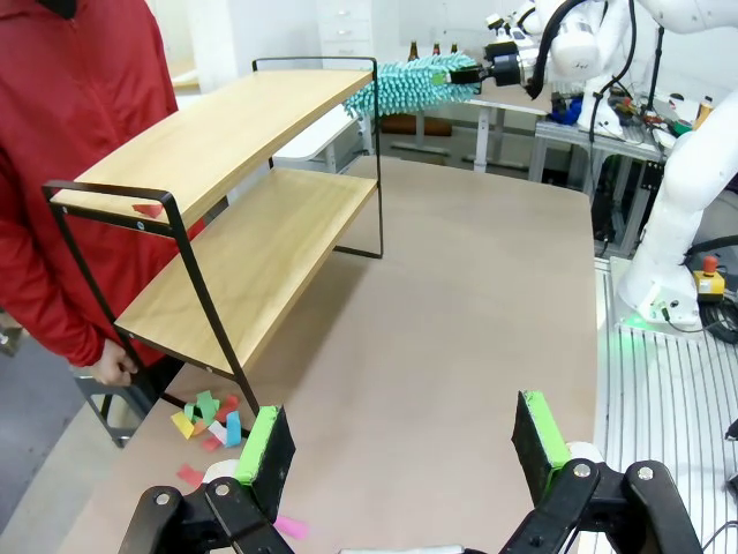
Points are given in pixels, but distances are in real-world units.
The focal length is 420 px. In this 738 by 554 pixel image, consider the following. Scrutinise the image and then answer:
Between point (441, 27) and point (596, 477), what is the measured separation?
332.0 cm

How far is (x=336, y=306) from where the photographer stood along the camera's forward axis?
2.230 ft

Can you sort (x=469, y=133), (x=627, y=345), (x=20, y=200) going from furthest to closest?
(x=469, y=133)
(x=627, y=345)
(x=20, y=200)

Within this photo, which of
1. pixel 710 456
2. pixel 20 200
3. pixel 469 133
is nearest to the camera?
pixel 20 200

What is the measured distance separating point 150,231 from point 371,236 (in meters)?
0.564

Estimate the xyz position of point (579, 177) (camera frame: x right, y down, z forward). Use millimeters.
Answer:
(1306, -682, 2390)

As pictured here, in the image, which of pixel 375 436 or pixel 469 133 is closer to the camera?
pixel 375 436

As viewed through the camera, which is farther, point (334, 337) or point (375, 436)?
point (334, 337)

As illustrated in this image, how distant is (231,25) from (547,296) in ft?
5.834

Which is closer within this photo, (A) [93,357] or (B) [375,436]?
(B) [375,436]

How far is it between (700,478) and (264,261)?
80.3 centimetres

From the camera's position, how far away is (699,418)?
0.603 metres

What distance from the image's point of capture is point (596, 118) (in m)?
1.608

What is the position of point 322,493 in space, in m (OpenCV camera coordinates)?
(-0.061, 0.246, 0.450)

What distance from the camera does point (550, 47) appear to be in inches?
26.21

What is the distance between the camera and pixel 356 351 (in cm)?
61.0

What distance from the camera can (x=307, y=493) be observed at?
1.479 ft

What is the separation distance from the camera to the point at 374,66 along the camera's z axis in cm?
52.6

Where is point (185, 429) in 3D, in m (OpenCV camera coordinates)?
(-0.258, 0.198, 0.508)

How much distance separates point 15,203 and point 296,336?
1.642ft

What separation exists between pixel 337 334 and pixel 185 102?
5.386ft

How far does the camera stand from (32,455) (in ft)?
4.159

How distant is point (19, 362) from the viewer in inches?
63.92
